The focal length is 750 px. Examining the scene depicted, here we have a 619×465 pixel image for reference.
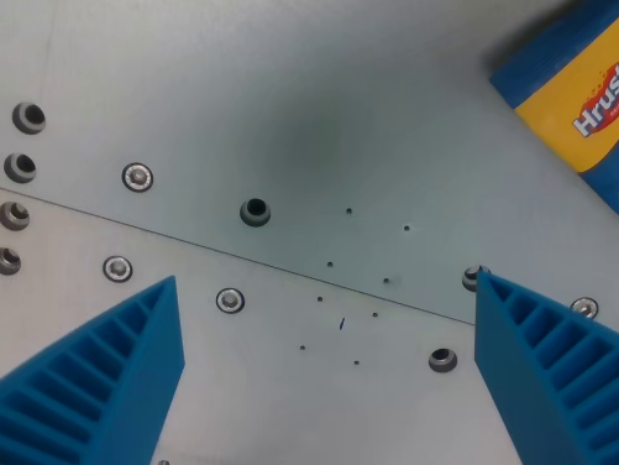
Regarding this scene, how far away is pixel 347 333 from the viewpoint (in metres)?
0.47

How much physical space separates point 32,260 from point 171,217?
88mm

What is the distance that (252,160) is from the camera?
1.398ft

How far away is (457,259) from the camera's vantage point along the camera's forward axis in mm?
448

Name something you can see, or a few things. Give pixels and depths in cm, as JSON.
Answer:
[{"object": "grey metal table", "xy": [292, 83], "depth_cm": 41.0}]

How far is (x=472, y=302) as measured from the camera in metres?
0.46

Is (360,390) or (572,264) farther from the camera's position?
(360,390)

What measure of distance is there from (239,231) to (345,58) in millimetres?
117

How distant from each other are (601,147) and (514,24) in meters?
0.08

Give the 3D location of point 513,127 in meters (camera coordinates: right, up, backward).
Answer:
(0.113, 0.058, -0.419)

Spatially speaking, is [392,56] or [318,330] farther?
[318,330]

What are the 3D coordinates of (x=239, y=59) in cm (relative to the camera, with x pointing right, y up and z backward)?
(-3.8, 9.3, -40.6)

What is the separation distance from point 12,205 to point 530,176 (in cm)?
29.7

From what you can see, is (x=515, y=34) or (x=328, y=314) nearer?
(x=515, y=34)

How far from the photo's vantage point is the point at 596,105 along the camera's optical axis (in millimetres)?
383

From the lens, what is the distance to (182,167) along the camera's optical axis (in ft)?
1.41

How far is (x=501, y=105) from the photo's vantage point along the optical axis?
0.41m

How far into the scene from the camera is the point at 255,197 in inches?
17.10
